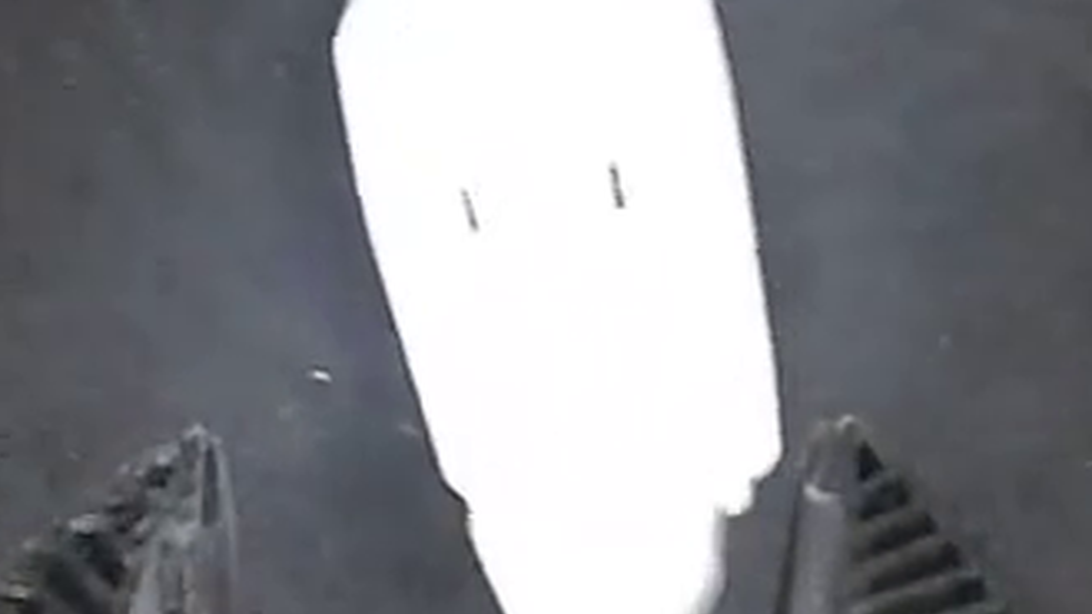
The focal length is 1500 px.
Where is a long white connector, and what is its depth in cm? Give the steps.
Location: (552, 217)
Opposite edges: (415, 389), (764, 324)
Apparent size = √((764 − 415)² + (389 − 324)²) = 355 px
Actual size ≈ 3.1 cm
Depth = focal length × actual size ÷ apparent size = 1500 × 3.1 ÷ 355 = 13.1 cm
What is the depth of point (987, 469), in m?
0.152
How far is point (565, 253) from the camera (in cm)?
12.3
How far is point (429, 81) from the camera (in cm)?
11.9
